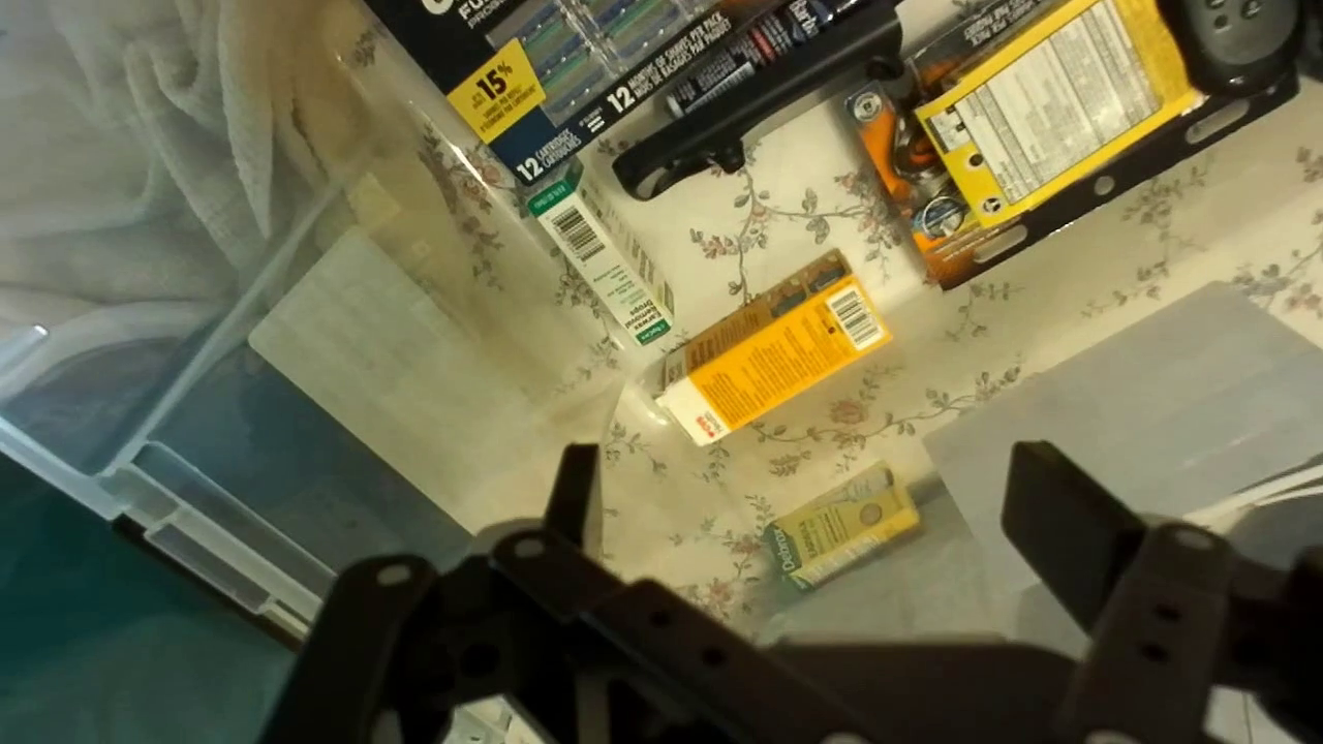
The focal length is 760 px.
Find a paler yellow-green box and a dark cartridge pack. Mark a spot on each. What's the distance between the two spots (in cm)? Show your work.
Paler yellow-green box: at (841, 524), depth ≈ 53.7 cm
Dark cartridge pack: at (558, 73), depth ≈ 38.9 cm
Difference in the image plane ≈ 31.6 cm
Depth difference = 53.7 - 38.9 = 14.8 cm
Distance = sqrt(difference in the image plane^2 + depth difference^2) = sqrt(31.6^2 + 14.8^2) = 34.9 cm
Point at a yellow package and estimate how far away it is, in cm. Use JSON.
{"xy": [1065, 104], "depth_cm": 38.8}
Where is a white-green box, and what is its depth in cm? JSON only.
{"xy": [605, 264], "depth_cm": 41.3}
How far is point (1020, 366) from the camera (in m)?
0.493
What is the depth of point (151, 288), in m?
0.436
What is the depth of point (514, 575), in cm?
10.9
